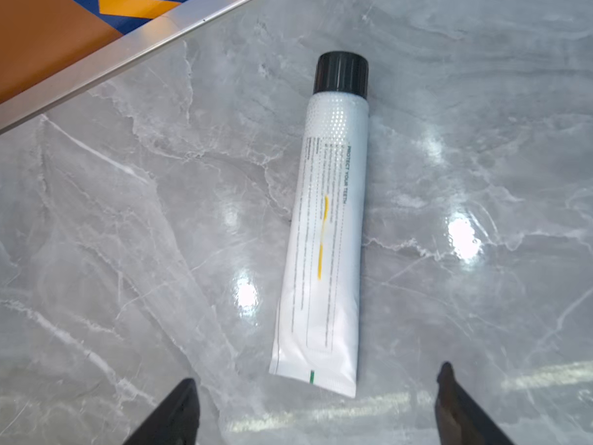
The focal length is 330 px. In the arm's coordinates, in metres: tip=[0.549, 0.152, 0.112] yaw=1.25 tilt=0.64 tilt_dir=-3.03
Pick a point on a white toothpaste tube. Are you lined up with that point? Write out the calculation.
White toothpaste tube: at (316, 318)
Spot straight below the gripper: (368, 326)
Gap right in the picture: about -0.026 m
Gap up in the picture: about 0.004 m
Picture right, in the arm's axes = (cos(yaw), sin(yaw)) = (cos(1.25), sin(1.25)) = (0.315, 0.949)
Picture up, in the arm's axes = (-sin(yaw), cos(yaw)) = (-0.949, 0.315)
Move = gap right * picture right + gap up * picture up = -0.026 * (0.315, 0.949) + 0.004 * (-0.949, 0.315) = (-0.012, -0.023) m
New position = tip + move = (0.549, 0.152) + (-0.012, -0.023) = (0.537, 0.129) m
Distance to move = sqrt((-0.012)^2 + (-0.023)^2) = 0.026 m
Lined up (within 0.02 m)? 0.026 >= 0.02, so no
